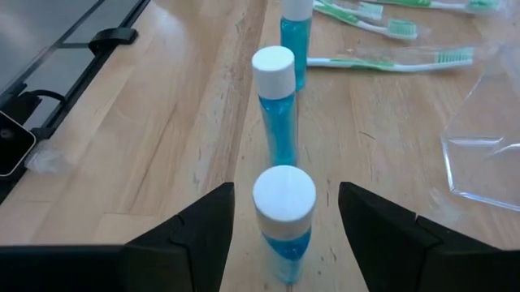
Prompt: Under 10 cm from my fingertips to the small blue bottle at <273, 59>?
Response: yes

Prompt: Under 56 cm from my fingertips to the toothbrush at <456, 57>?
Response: yes

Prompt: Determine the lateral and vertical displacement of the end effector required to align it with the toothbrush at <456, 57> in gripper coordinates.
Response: right by 16.6 cm; up by 4.9 cm

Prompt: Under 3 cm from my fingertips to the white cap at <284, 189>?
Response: yes

